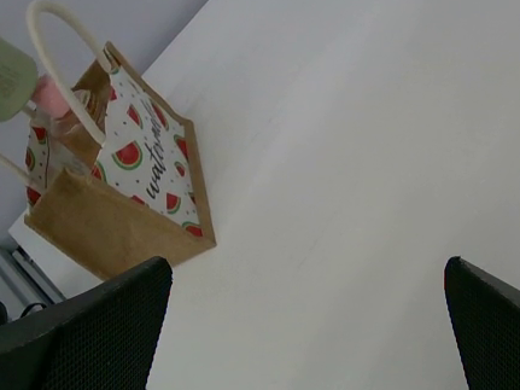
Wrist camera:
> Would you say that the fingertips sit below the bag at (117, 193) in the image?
yes
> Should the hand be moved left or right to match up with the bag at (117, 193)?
left
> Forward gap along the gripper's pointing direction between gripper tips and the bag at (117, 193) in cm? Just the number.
20.8
